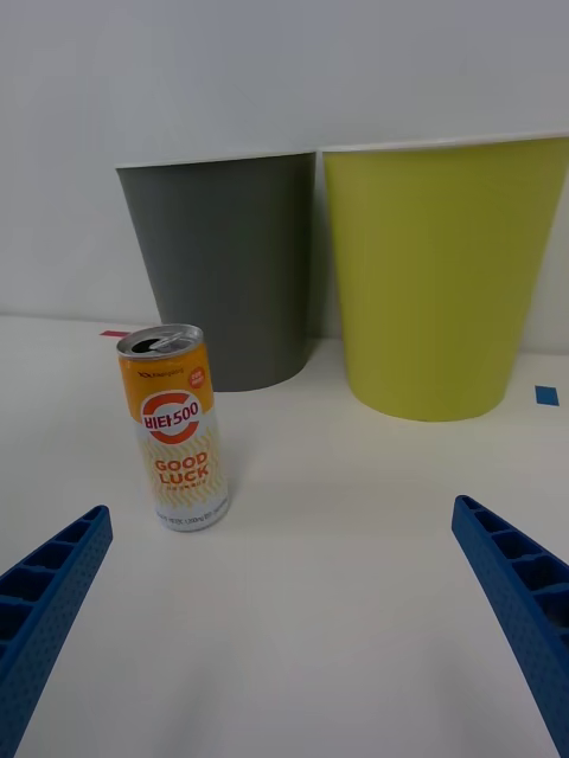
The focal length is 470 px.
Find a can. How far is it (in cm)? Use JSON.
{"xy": [176, 426], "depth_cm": 27.7}
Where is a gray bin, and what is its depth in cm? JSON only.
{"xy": [224, 267], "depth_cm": 42.7}
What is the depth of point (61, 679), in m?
0.23
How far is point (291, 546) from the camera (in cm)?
30.3
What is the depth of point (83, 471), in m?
0.39
